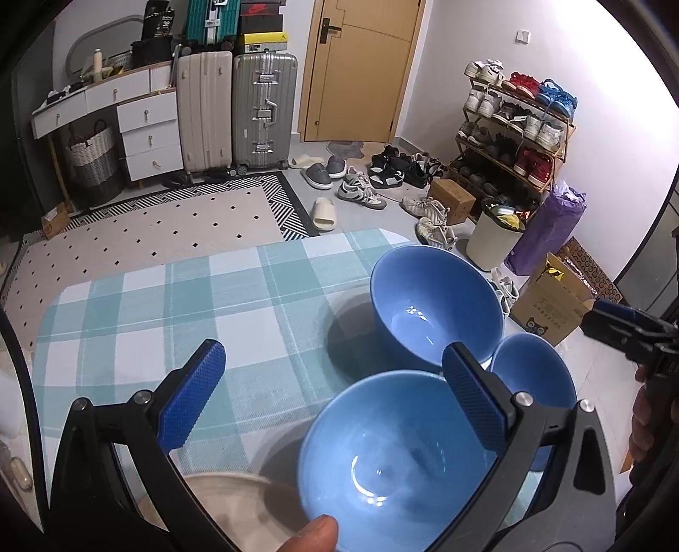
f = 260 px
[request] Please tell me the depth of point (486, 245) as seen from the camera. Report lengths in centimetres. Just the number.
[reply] 140.5
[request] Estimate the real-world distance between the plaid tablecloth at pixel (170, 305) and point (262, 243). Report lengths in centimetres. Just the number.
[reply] 99.0
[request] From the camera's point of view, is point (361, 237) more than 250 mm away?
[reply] Yep
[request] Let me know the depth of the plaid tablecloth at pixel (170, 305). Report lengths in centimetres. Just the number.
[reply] 36.1
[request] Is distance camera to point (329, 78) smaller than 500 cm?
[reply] Yep
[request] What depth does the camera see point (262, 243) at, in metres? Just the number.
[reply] 1.328
